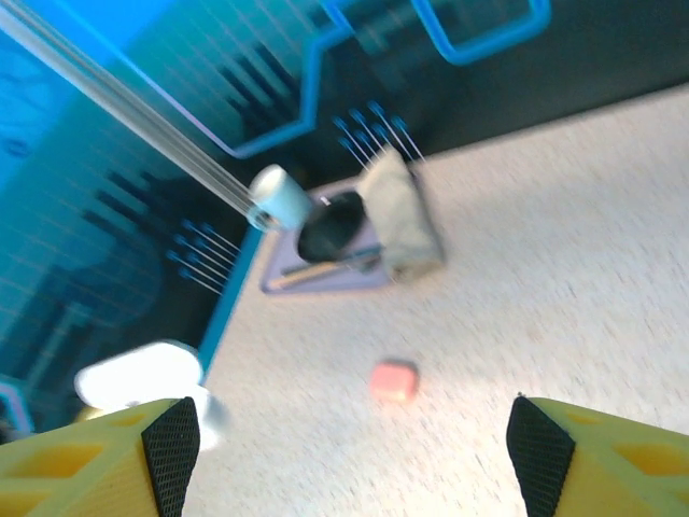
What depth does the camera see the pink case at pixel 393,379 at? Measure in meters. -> About 0.504 m.
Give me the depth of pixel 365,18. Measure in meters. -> About 0.534 m.
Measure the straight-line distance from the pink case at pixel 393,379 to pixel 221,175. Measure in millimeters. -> About 607 mm.
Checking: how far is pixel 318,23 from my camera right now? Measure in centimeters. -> About 55.5 cm.
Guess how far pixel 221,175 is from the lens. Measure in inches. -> About 35.4 in.
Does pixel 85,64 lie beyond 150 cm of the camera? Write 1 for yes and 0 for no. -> 0
